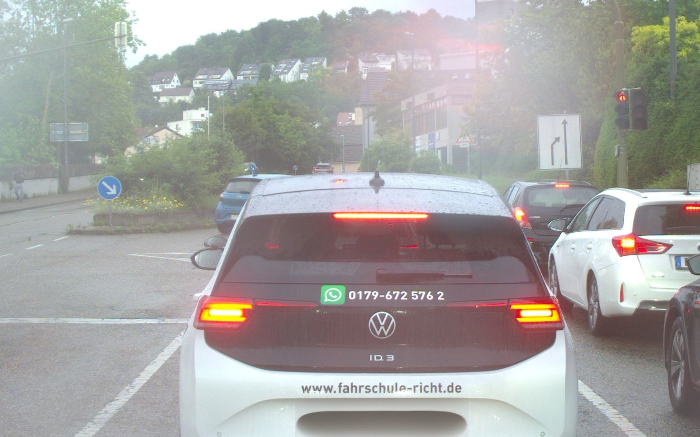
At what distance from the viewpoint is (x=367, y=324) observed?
575 centimetres

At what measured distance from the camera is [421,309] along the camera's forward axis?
18.9 feet

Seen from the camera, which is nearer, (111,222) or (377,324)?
(377,324)

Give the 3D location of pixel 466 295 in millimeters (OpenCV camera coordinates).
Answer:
(486, 320, 5922)

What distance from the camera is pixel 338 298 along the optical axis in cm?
586

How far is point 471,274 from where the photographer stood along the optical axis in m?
5.77

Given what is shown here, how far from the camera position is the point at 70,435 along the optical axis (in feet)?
27.7

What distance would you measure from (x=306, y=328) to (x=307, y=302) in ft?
0.36

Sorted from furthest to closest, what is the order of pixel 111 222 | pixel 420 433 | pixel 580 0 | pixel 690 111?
pixel 580 0
pixel 111 222
pixel 690 111
pixel 420 433

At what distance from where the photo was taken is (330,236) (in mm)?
5940

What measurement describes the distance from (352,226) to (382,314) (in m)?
0.39

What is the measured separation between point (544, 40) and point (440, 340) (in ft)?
174

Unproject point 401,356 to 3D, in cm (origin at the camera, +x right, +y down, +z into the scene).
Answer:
(21, 56, 578)

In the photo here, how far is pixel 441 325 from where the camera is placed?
18.8 ft

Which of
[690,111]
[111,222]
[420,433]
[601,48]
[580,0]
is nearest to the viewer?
[420,433]

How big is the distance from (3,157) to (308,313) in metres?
61.1

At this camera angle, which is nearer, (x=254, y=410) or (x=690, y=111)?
(x=254, y=410)

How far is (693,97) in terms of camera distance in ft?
103

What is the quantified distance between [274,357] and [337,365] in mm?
274

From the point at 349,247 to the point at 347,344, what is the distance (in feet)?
1.30

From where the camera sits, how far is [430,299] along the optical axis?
18.8 ft

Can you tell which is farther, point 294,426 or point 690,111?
point 690,111

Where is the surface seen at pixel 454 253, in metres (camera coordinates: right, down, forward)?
(0.43, 0.15, 5.82)
